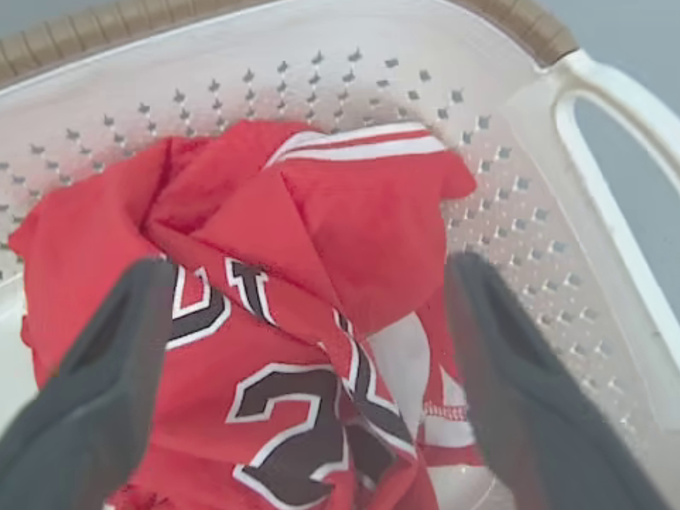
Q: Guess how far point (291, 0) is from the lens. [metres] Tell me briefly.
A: About 0.206m.
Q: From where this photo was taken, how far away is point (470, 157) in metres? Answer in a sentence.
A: That's 0.293m.
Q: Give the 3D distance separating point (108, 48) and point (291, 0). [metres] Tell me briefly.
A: Roughly 0.056m.
